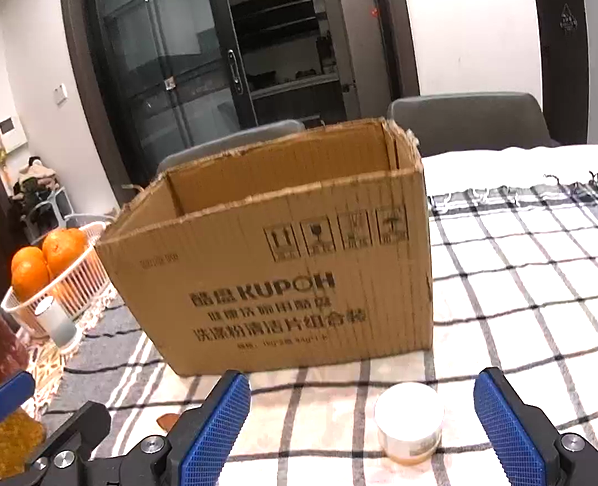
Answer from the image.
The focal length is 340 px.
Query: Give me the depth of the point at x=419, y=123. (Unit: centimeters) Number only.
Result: 65.5
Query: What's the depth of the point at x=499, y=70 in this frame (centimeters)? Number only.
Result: 116.0
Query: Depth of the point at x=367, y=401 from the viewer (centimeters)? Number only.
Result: 22.3
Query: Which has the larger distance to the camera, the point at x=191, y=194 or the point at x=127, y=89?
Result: point at x=127, y=89
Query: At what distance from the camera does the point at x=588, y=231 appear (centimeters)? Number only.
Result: 30.5
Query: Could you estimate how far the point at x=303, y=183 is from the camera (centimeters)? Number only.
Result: 33.4
